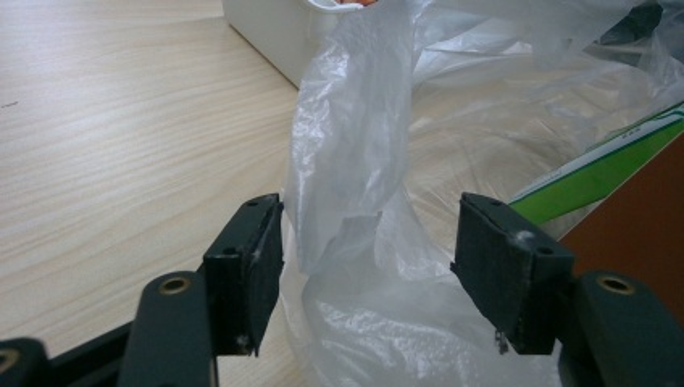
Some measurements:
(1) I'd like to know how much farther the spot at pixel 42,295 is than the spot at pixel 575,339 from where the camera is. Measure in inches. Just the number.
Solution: 3.7
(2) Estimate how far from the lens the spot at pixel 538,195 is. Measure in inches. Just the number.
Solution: 7.8
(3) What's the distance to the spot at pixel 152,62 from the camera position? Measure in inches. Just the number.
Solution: 11.5
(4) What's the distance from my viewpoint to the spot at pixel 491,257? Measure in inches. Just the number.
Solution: 3.3
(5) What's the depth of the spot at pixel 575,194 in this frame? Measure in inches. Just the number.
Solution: 7.2
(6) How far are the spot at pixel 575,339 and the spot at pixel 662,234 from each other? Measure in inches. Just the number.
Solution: 4.0
